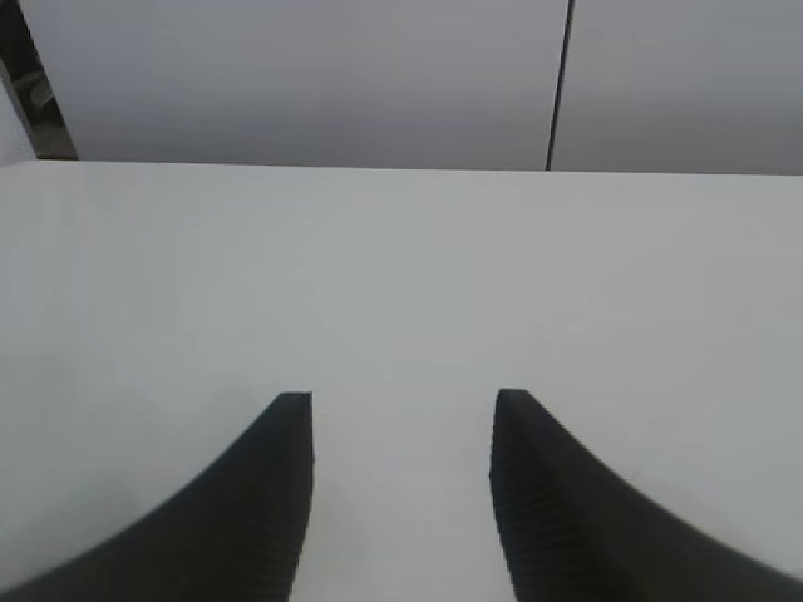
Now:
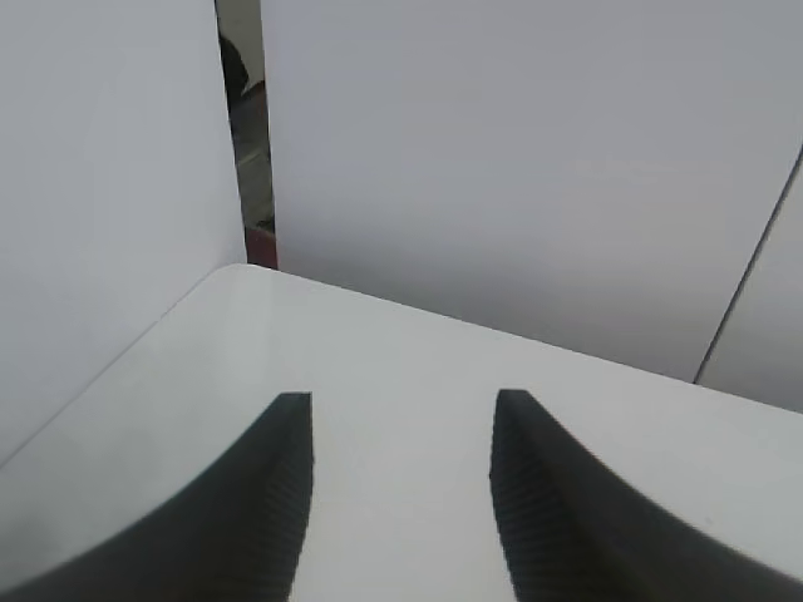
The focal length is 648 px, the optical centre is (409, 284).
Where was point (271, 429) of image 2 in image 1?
on the gripper
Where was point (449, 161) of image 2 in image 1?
out of view
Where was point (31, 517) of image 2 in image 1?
out of view
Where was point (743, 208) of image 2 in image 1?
out of view
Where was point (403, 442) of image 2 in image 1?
[223, 286]
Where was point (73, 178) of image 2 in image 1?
out of view
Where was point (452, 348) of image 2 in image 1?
[276, 193]
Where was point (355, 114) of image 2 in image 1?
out of view
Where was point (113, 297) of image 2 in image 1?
out of view
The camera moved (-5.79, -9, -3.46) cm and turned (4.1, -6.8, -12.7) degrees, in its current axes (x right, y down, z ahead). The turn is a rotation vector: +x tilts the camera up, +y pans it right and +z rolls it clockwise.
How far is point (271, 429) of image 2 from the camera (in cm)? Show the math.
Same point in image 1: it moves with the camera, so can't triangulate
Depth: about 10.1 cm
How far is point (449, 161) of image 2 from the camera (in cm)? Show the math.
Same point in image 1: out of view, so can't triangulate
Depth: about 52.4 cm
